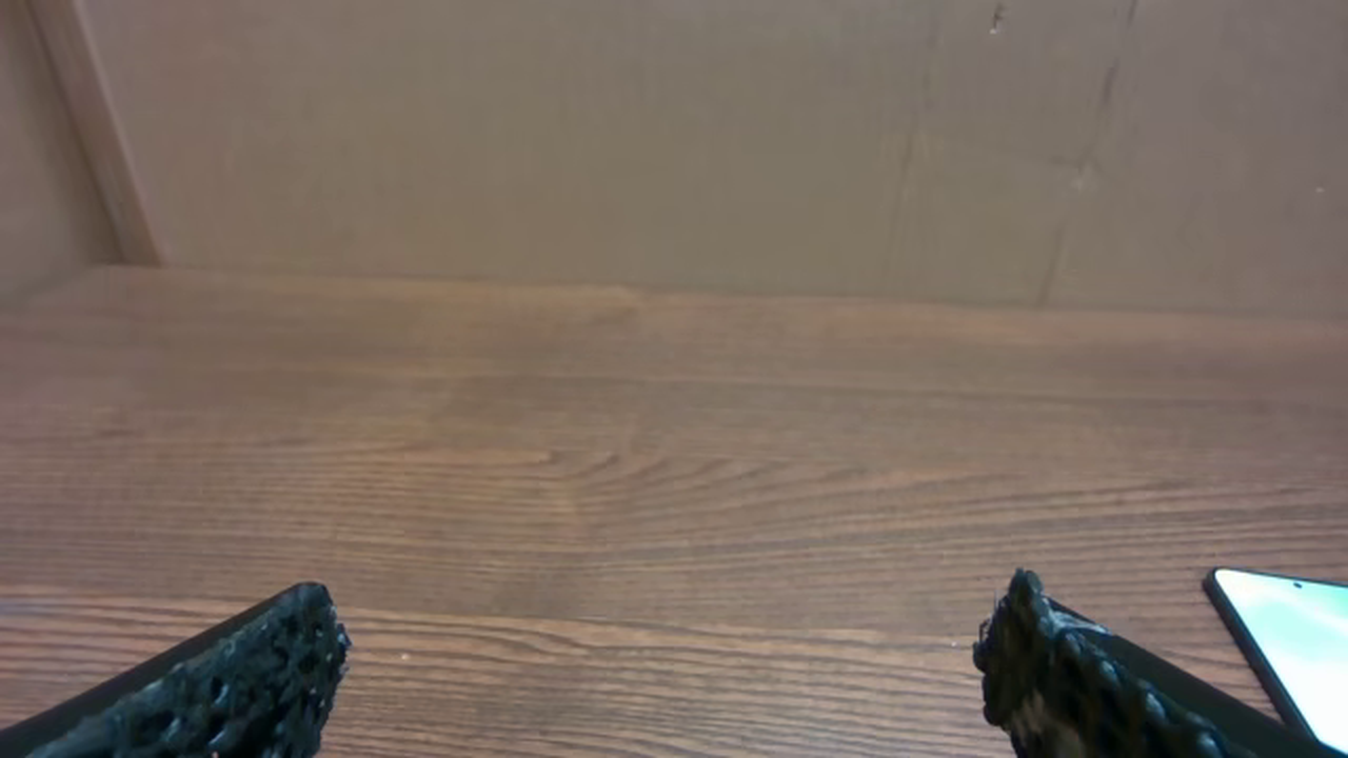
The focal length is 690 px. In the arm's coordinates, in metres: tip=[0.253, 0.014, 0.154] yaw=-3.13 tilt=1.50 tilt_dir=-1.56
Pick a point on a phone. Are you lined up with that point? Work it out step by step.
Phone: pixel (1285, 611)
Spot straight below the gripper: below the picture
Gap right in the picture ≈ 0.282 m
Gap up in the picture ≈ 0.148 m
Picture right, in the arm's axes = (cos(yaw), sin(yaw)) = (cos(-3.13), sin(-3.13)) = (-1.000, -0.012)
Picture up, in the arm's axes = (-sin(yaw), cos(yaw)) = (0.012, -1.000)
Move = gap right × picture right + gap up × picture up = 0.282 × (-1.000, -0.012) + 0.148 × (0.012, -1.000) = (-0.280, -0.151) m
Target = tip + move = (0.253, 0.014) + (-0.280, -0.151) = (-0.027, -0.137) m
Distance to move = √((-0.280)² + (-0.151)²) = 0.318 m
Lined up (within 0.02 m)? 0.318 ≥ 0.02, so no
